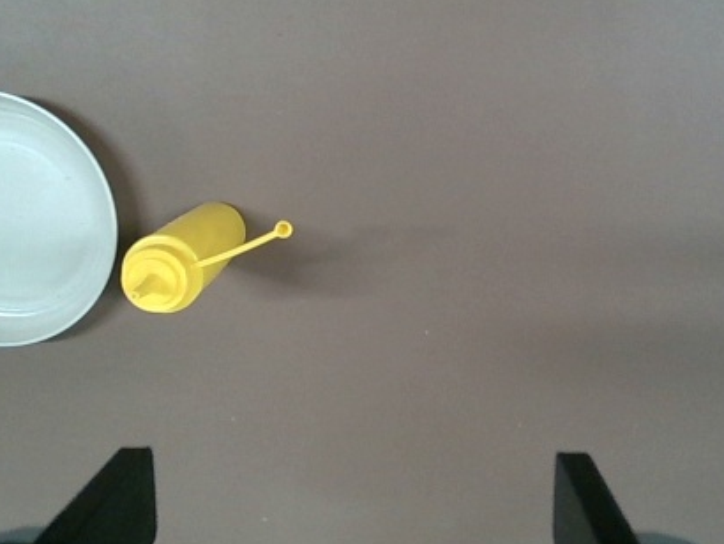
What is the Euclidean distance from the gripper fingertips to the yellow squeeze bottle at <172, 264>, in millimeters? 265
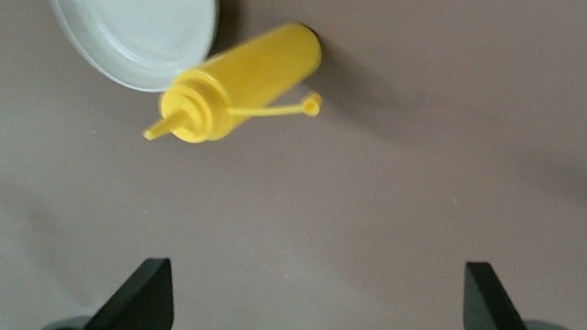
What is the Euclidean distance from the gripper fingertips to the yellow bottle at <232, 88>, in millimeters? 179
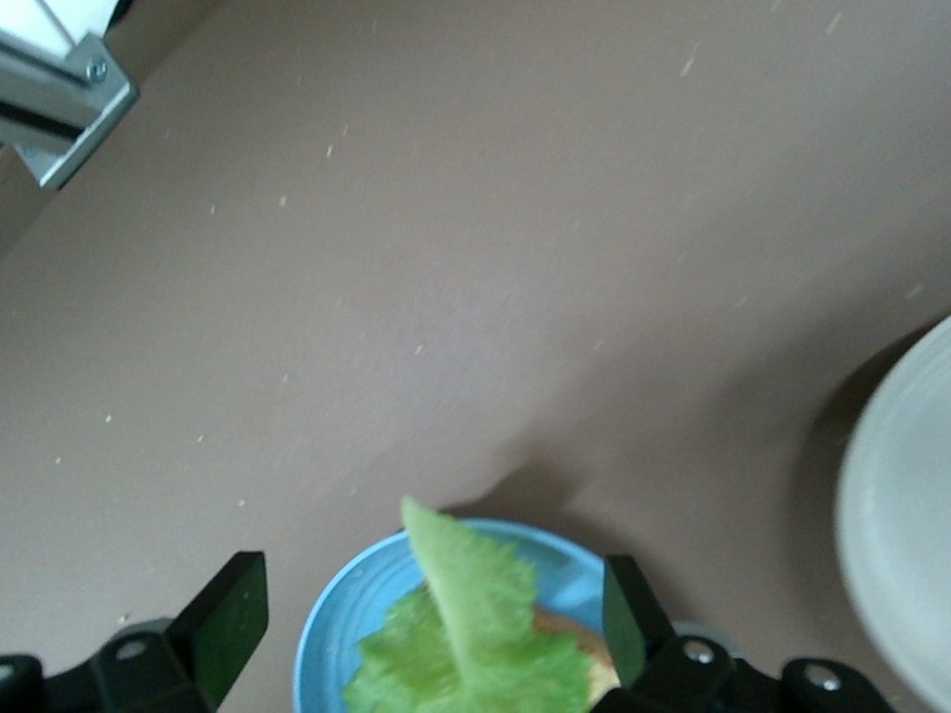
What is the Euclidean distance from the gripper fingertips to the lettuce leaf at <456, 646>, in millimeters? 109
